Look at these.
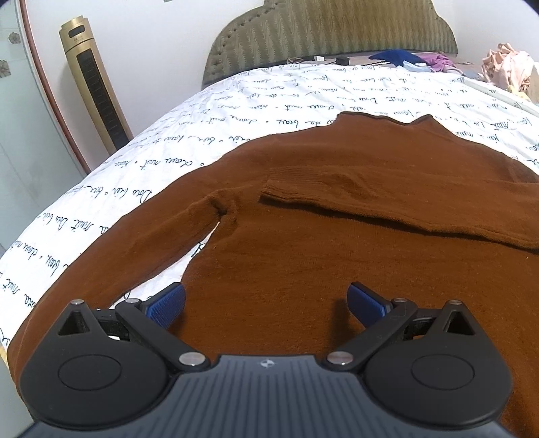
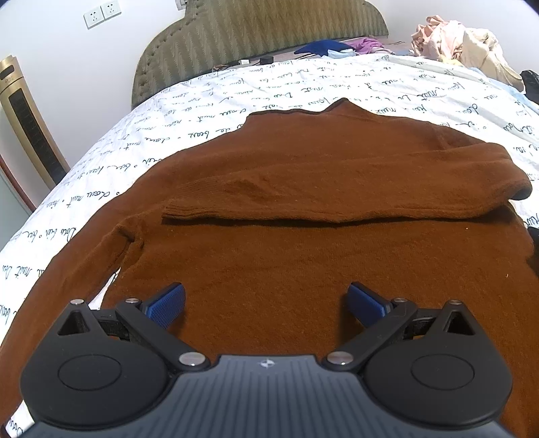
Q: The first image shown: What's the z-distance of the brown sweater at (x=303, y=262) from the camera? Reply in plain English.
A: Along the camera's viewing axis, the brown sweater at (x=303, y=262) is 7.5 inches out.
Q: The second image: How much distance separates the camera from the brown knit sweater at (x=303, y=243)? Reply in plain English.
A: The brown knit sweater at (x=303, y=243) is at a depth of 7.5 inches.
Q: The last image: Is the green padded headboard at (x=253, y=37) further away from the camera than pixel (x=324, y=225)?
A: Yes
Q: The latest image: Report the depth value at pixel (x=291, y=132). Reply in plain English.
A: Measured from the camera, pixel (x=291, y=132) is 12.6 inches away.
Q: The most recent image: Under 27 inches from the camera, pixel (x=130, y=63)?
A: No
